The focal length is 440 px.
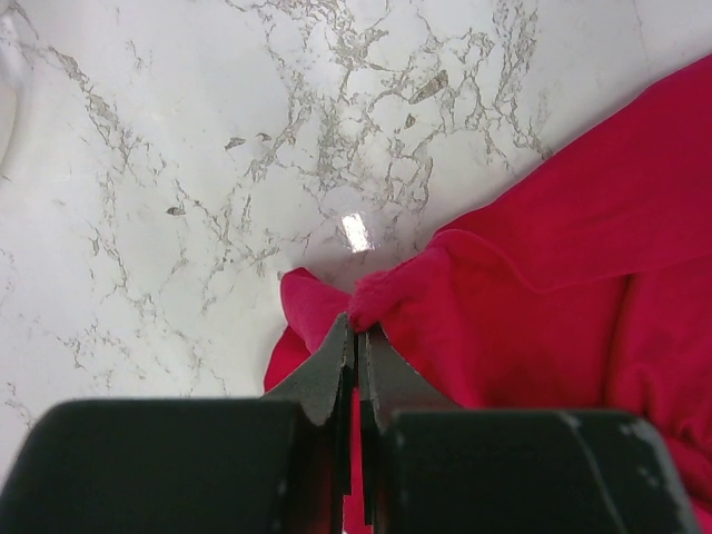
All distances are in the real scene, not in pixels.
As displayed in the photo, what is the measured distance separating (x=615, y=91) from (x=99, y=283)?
35.8 cm

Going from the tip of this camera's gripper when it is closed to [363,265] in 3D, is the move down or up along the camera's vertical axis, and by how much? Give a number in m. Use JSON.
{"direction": "up", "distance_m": 0.021}

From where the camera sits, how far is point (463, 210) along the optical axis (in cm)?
26.3

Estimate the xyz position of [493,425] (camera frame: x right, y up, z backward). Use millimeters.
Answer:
(10, -12, -33)

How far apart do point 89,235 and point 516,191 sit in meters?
0.292

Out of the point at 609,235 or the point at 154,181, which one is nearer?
the point at 609,235

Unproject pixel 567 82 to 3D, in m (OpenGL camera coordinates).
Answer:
(0.114, 0.103, -0.239)

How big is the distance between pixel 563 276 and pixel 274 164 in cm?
18.7

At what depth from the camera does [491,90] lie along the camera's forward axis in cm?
24.7

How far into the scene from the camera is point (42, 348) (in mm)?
339

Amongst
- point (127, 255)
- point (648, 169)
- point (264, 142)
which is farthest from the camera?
point (127, 255)

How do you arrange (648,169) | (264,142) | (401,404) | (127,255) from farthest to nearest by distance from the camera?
(127,255)
(264,142)
(648,169)
(401,404)

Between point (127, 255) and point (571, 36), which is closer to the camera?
point (571, 36)

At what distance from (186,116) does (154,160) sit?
0.125 feet

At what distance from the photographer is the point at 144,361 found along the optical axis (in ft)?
1.066

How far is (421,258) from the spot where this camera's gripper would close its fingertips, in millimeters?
84

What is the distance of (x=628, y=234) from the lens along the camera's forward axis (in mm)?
238

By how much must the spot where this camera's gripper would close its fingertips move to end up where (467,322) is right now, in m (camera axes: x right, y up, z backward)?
(0.063, -0.013, -0.106)

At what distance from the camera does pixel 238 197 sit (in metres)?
0.286

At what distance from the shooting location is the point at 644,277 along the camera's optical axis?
24.4 centimetres

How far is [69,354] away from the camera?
0.336m

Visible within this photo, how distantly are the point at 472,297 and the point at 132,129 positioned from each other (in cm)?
24.6

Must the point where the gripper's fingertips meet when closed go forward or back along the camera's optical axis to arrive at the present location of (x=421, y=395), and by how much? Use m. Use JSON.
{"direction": "back", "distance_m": 0.070}

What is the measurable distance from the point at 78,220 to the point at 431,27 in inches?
10.69

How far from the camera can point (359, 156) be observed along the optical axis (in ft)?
0.877

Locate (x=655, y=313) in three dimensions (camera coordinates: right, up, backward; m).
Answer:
(0.168, -0.025, -0.247)

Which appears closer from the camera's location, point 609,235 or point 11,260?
point 609,235
